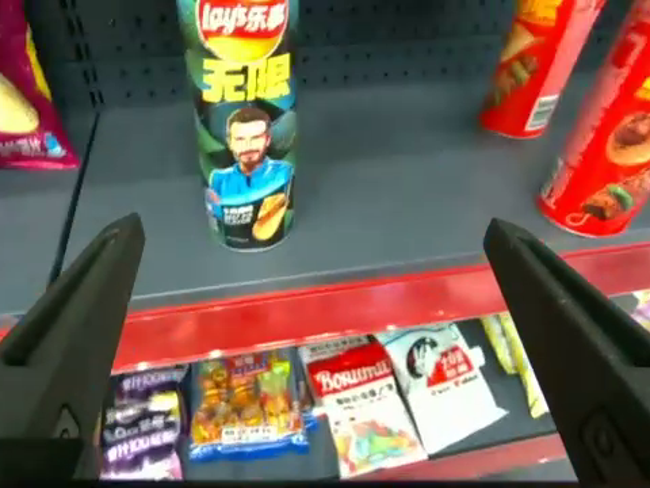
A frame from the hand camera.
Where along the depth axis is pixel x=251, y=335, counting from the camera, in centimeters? approximately 28.8 cm
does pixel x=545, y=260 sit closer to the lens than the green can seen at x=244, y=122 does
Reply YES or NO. YES
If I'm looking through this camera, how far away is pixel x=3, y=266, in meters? approximately 0.282 m
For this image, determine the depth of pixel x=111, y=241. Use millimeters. approximately 107 mm
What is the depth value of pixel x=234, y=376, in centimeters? approximately 63.1 cm
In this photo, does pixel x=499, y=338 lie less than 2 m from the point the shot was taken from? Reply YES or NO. YES
